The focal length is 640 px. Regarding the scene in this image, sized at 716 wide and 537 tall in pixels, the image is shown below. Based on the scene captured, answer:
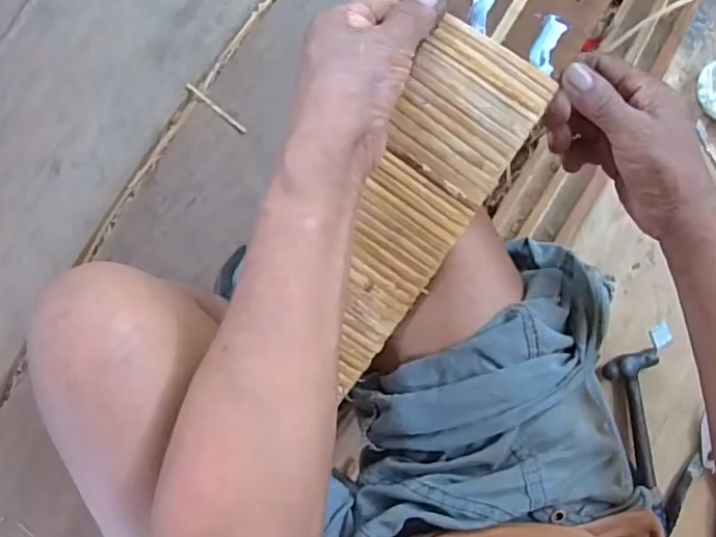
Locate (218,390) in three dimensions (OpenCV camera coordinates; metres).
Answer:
(-0.062, 0.055, 0.277)

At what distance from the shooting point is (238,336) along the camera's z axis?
0.29 m

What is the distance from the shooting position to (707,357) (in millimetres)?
334

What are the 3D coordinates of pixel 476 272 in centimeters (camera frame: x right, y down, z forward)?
(7.2, 0.3, 38.6)

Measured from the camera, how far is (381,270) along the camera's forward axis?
380 mm

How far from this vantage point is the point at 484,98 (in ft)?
1.12

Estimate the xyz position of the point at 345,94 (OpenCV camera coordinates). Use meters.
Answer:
(-0.006, -0.083, 0.299)

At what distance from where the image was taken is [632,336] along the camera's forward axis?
0.53 m

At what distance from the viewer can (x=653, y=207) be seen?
13.27 inches

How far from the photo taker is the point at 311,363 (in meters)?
0.29

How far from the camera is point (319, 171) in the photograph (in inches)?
11.64

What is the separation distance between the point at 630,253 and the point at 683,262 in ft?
0.64

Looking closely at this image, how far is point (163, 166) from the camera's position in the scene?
807 mm
